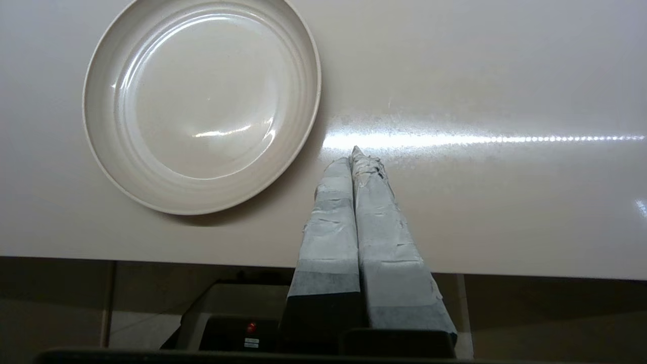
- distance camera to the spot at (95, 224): 26.9 centimetres
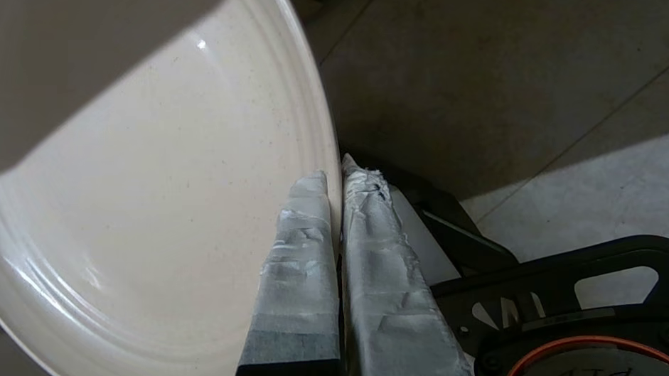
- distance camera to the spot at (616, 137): 62.0 centimetres
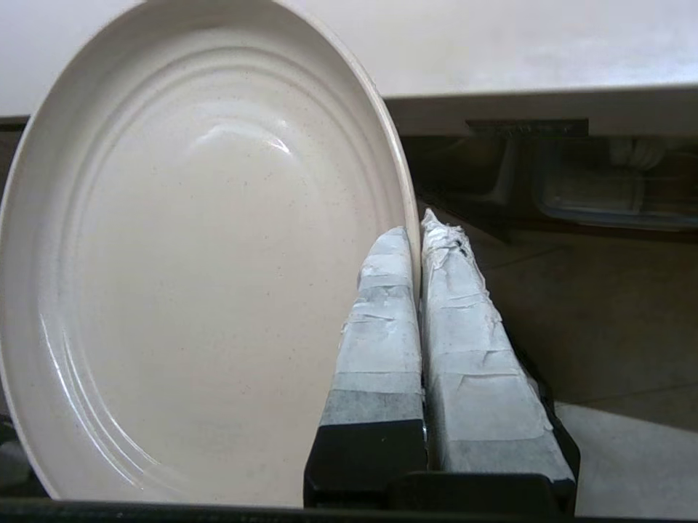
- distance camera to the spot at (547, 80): 18.0 centimetres
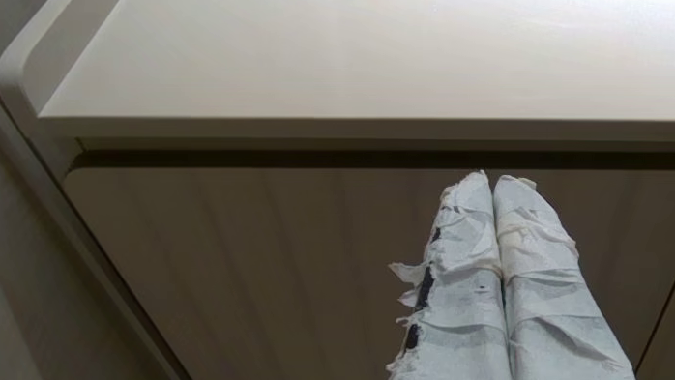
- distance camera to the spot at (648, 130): 32.9 centimetres
